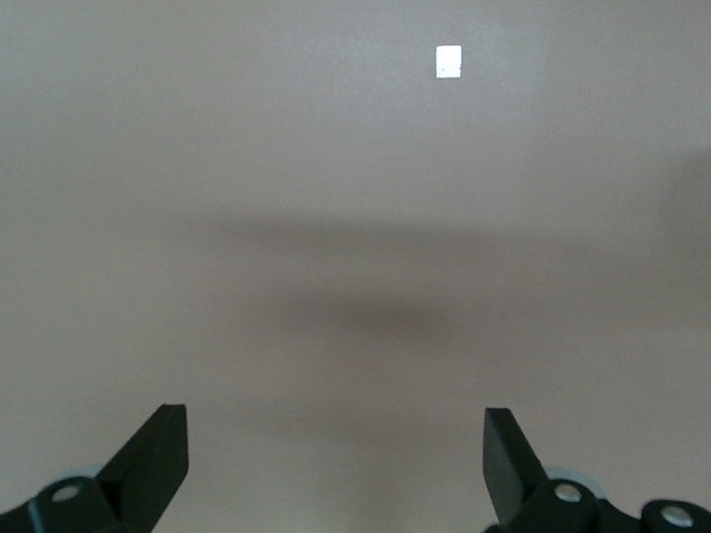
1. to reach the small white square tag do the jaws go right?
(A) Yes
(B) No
(A)
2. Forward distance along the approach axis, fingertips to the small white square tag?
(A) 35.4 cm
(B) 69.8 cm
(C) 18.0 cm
(A)
